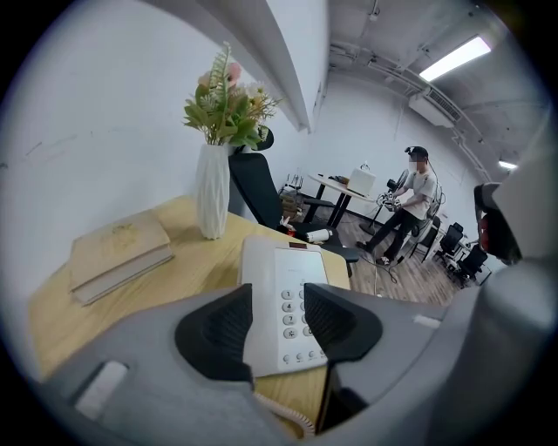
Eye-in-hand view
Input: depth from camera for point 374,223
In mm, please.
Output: about 3016 millimeters
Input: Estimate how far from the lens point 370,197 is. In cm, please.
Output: about 142.1 centimeters
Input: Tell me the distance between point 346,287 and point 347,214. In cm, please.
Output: about 319.9 centimeters
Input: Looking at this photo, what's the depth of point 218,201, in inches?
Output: about 10.0 inches
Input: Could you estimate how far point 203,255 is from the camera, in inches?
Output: about 10.4 inches
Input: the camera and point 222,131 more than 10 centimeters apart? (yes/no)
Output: yes
